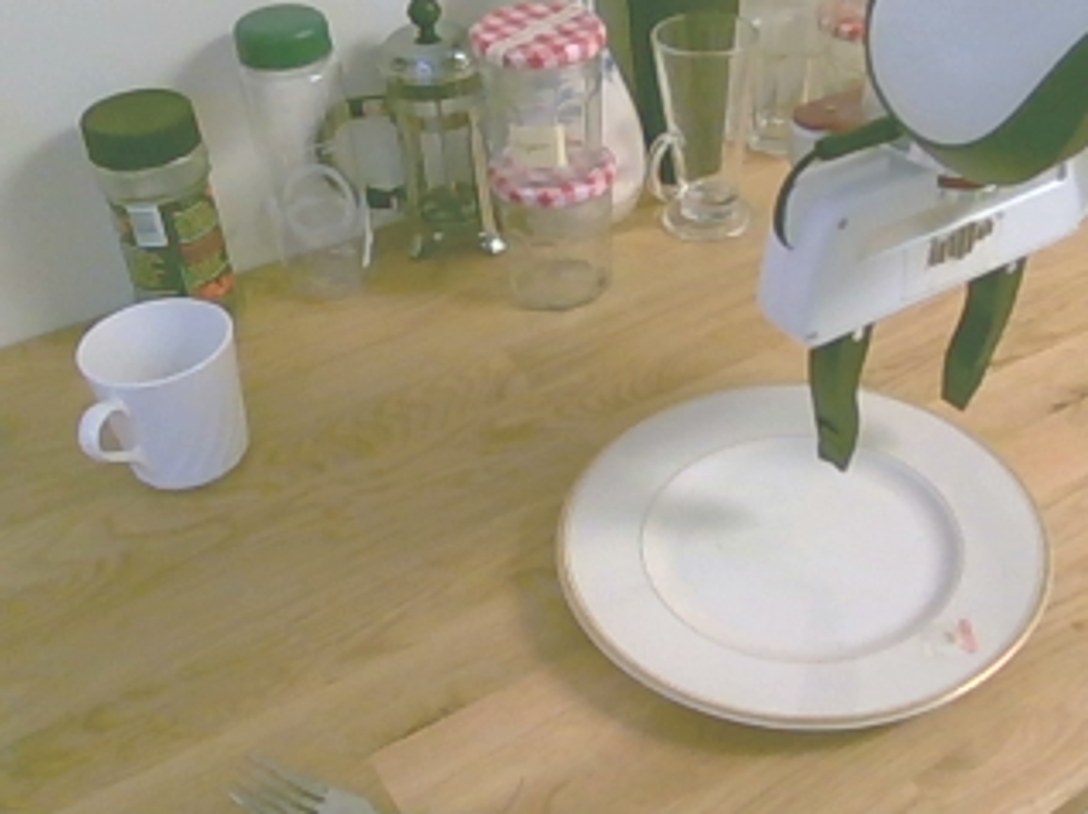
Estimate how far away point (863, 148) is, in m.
0.573
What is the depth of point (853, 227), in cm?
57.5
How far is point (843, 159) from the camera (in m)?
0.576
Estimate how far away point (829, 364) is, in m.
0.647
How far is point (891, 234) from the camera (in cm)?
59.8
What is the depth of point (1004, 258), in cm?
65.8
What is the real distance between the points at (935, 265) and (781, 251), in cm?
8.7
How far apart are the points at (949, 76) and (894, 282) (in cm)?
19.1
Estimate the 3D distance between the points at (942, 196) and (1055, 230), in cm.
10.5
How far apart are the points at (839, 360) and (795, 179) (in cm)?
11.2
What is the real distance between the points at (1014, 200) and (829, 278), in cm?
11.7
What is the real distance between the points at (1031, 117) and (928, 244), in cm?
19.4
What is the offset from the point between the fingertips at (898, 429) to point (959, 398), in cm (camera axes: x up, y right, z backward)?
1.6, 3.6, -1.3
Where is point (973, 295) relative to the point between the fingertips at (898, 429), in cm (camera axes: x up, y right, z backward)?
7.0, 3.6, 2.1
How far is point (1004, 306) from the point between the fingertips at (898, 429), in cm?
8.5
